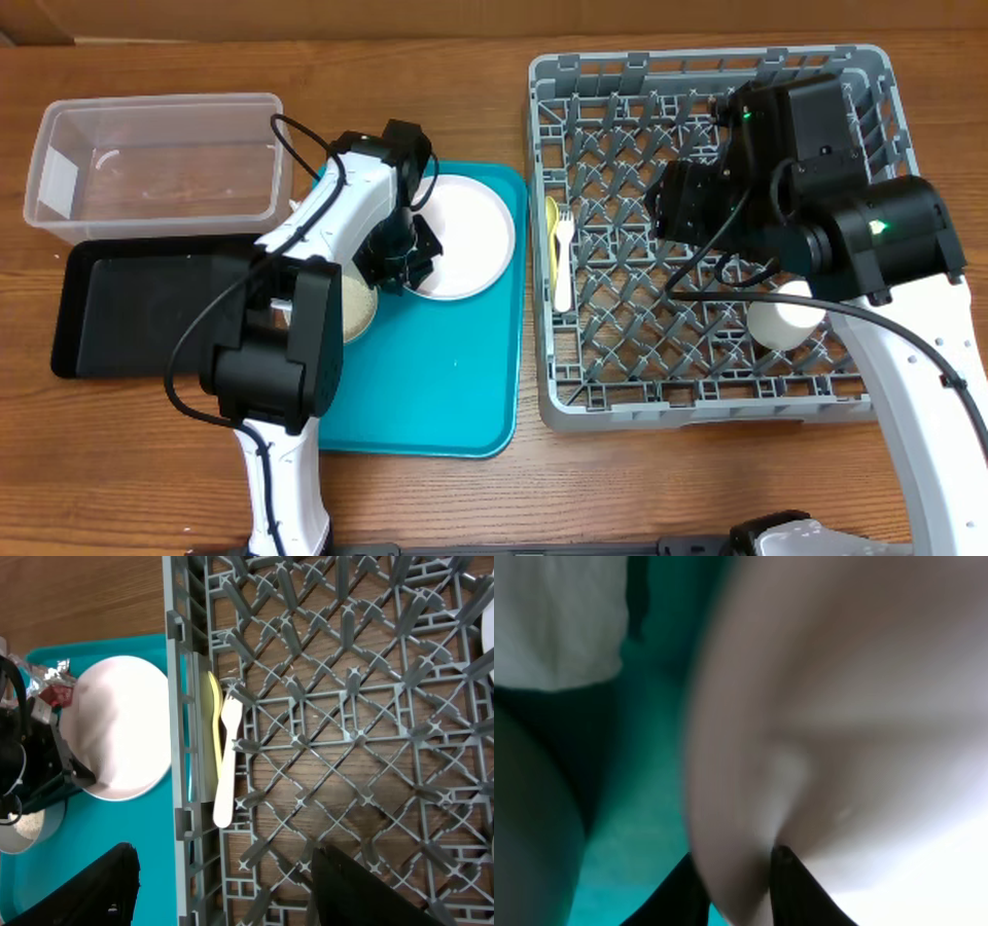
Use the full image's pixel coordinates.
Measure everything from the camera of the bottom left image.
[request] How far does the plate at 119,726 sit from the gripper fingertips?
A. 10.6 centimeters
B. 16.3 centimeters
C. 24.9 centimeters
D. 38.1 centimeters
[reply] D
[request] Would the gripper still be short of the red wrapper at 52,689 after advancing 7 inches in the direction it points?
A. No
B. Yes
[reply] B
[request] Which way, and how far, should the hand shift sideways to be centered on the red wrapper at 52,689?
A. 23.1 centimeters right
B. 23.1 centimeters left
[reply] B
